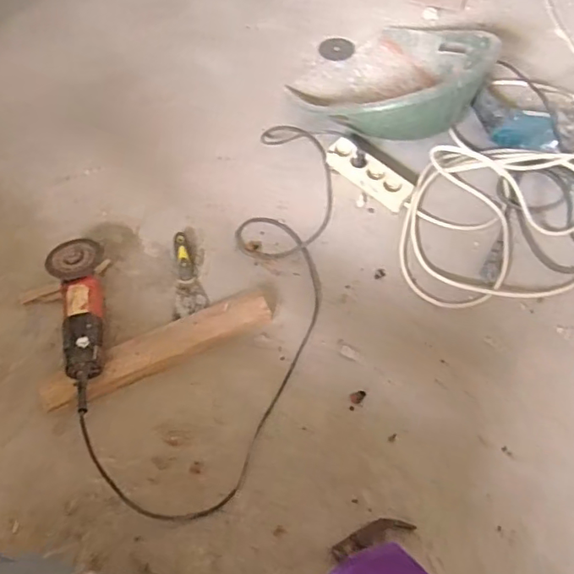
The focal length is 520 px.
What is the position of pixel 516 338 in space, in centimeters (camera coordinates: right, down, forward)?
(43.6, 10.0, 98.0)

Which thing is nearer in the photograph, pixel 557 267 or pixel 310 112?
pixel 557 267

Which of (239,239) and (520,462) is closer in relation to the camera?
(520,462)

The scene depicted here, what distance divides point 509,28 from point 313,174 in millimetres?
724

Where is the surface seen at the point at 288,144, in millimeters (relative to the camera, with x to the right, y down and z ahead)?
(4, -310, 1155)

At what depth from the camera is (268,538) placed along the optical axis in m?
0.79

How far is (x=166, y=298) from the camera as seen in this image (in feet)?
3.21

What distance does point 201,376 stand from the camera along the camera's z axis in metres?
0.90

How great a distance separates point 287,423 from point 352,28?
41.12 inches

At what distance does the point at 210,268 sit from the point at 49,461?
43.6cm

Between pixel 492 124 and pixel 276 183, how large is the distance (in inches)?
19.54

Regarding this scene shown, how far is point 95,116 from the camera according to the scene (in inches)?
46.01

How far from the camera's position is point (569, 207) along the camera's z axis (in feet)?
3.68

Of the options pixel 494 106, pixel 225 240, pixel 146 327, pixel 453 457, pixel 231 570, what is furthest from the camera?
pixel 494 106

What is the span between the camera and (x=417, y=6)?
1428mm

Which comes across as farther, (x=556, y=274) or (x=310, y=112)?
(x=310, y=112)

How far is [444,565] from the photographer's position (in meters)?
0.79

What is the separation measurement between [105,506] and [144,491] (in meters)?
0.06

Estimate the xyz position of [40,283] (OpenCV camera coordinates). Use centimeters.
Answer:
(-47.1, -0.4, 99.4)

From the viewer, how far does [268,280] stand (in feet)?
3.31

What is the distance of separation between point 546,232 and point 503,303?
209mm

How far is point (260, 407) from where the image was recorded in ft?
2.90

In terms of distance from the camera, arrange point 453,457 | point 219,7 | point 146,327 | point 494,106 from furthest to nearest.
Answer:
point 219,7 → point 494,106 → point 146,327 → point 453,457
